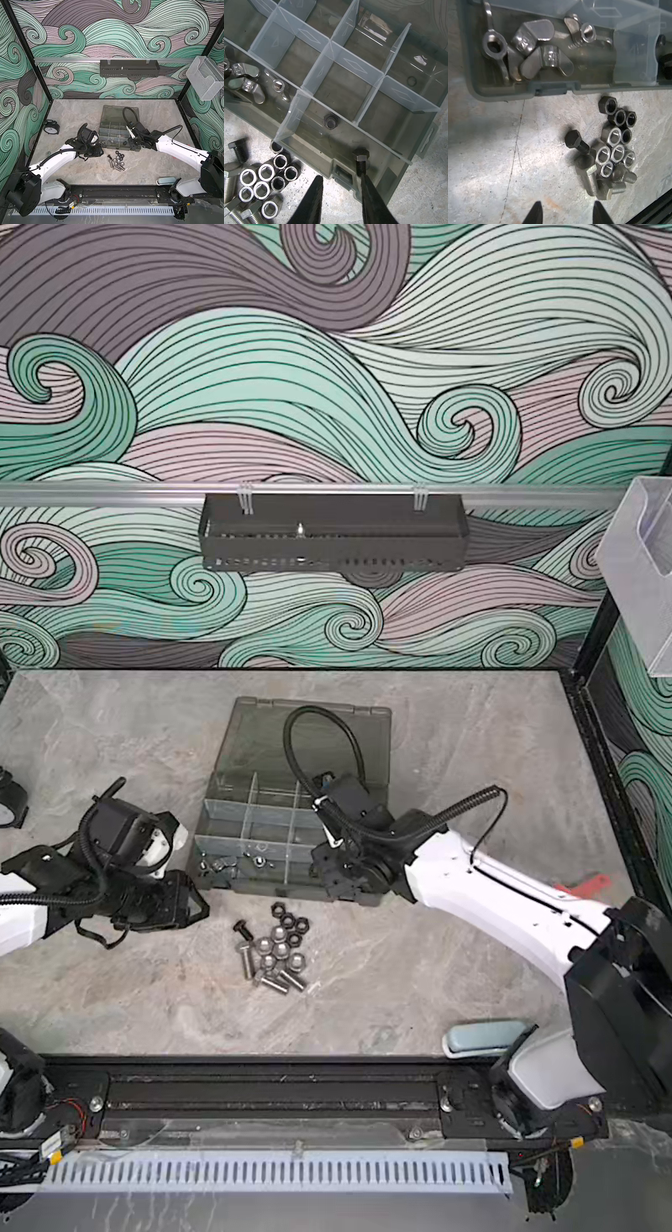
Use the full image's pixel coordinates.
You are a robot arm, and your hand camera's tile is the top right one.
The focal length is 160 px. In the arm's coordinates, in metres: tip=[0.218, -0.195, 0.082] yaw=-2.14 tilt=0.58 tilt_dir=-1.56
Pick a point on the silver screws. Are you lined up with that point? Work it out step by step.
Silver screws: pixel (591, 181)
Spot straight below the gripper: (529, 160)
Error right in the picture ≈ 0.068 m
Error up in the picture ≈ -0.032 m
Picture right, in the arm's axes = (cos(yaw), sin(yaw)) = (cos(-2.14), sin(-2.14)) = (-0.539, -0.842)
Picture up, in the arm's axes = (-sin(yaw), cos(yaw)) = (0.842, -0.539)
Move = error right · picture right + error up · picture up = 0.068 · (-0.539, -0.842) + (-0.032) · (0.842, -0.539) = (-0.064, -0.040) m
Goal = tip + move = (0.218, -0.195) + (-0.064, -0.040) = (0.154, -0.235) m
Length of the move = √((-0.064)² + (-0.040)²) = 0.075 m
Lined up (within 0.02 m)? 0.075 ≥ 0.02, so no
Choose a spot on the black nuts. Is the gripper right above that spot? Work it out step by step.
Black nuts: pixel (620, 117)
Spot straight below the gripper: (529, 160)
Error right in the picture ≈ 0.120 m
Error up in the picture ≈ 0.034 m
Picture right, in the arm's axes = (cos(yaw), sin(yaw)) = (cos(-2.14), sin(-2.14)) = (-0.539, -0.842)
Picture up, in the arm's axes = (-sin(yaw), cos(yaw)) = (0.842, -0.539)
Move = error right · picture right + error up · picture up = 0.120 · (-0.539, -0.842) + 0.034 · (0.842, -0.539) = (-0.036, -0.119) m
Goal = tip + move = (0.218, -0.195) + (-0.036, -0.119) = (0.182, -0.314) m
Length of the move = √((-0.036)² + (-0.119)²) = 0.124 m
Lined up (within 0.02 m)? 0.124 ≥ 0.02, so no
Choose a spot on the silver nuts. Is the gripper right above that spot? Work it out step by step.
Silver nuts: pixel (617, 153)
Spot straight below the gripper: (529, 160)
Error right in the picture ≈ 0.120 m
Error up in the picture ≈ -0.013 m, after correcting for the viewing angle (in raw pixels, the point is above the landing spot)
Picture right, in the arm's axes = (cos(yaw), sin(yaw)) = (cos(-2.14), sin(-2.14)) = (-0.539, -0.842)
Picture up, in the arm's axes = (-sin(yaw), cos(yaw)) = (0.842, -0.539)
Move = error right · picture right + error up · picture up = 0.120 · (-0.539, -0.842) + (-0.013) · (0.842, -0.539) = (-0.076, -0.094) m
Goal = tip + move = (0.218, -0.195) + (-0.076, -0.094) = (0.142, -0.289) m
Length of the move = √((-0.076)² + (-0.094)²) = 0.121 m
Lined up (within 0.02 m)? 0.121 ≥ 0.02, so no
